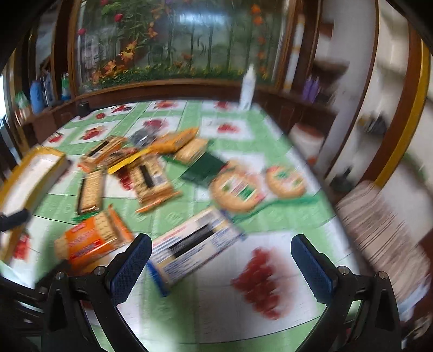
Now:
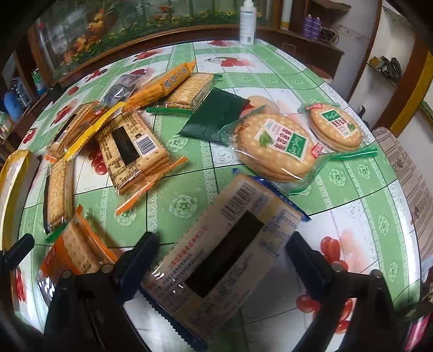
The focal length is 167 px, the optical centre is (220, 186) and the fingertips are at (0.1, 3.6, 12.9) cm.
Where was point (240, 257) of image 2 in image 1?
[198, 244]
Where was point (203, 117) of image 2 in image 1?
[195, 170]
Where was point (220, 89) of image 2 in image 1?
[210, 152]
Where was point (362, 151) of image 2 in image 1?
[302, 200]
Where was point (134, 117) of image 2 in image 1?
[153, 160]
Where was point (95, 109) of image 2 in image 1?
[124, 144]
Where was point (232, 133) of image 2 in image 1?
[210, 182]
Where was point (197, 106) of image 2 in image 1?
[193, 162]
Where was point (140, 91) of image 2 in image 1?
[159, 143]
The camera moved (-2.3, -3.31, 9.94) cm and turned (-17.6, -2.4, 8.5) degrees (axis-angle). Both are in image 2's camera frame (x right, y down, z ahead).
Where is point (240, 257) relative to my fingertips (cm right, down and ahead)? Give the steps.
Same point in image 1: (198, 244)
Lens distortion: small
Without the rotation = (198, 244) rotated by (17.6, 2.4, -8.5) degrees = (211, 192)
Shift in y = 192 - 257 = -65 px
Pixels from centre = 192 - 186 = 6 px
Depth = (focal length * move down - pixels from centre * move ahead) / shift = (167 * (-3.31) - 6 * 9.94) / (-65) = (-552.77 - 59.64) / (-65) = -612.41 / (-65) = 9.4 cm
Right of the camera ~ 1.2 cm
Down from the camera ~ 4.3 cm
From the fingertips = (right, down, depth) - fingertips = (1.2, 4.3, 9.4) - (0.1, 3.6, 12.9) = (1.1, 0.7, -3.5) cm
Would closing now pinch that exact spot? maybe
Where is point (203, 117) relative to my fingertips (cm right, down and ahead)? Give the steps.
Same point in image 1: (195, 170)
Lens distortion: small
Without the rotation = (195, 170) rotated by (17.6, 2.4, -8.5) degrees = (194, 119)
Shift in x = 194 - 203 = -9 px, too small to triangulate
Depth ~ 16.3 cm
Right of the camera ~ -1.8 cm
Down from the camera ~ -7.2 cm
From the fingertips = (right, down, depth) - fingertips = (-1.8, -7.2, 16.3) - (0.1, 3.6, 12.9) = (-1.9, -10.8, 3.4) cm
Would closing now pinch that exact spot? no
